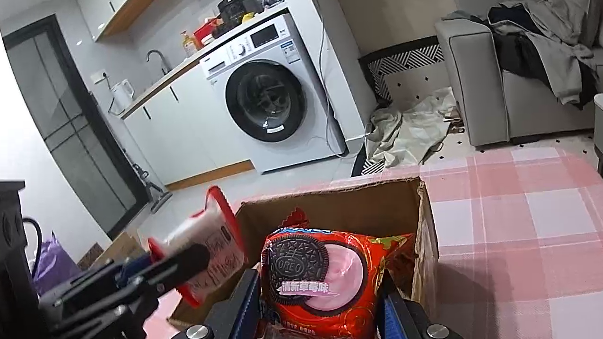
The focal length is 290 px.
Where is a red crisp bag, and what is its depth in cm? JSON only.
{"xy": [319, 279], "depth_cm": 10.4}
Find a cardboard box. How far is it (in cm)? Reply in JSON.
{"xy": [385, 208], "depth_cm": 29.1}
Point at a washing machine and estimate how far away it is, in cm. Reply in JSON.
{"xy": [261, 74], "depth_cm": 201.9}
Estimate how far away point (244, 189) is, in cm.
257.8
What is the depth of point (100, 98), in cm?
231.5
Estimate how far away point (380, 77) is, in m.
2.521
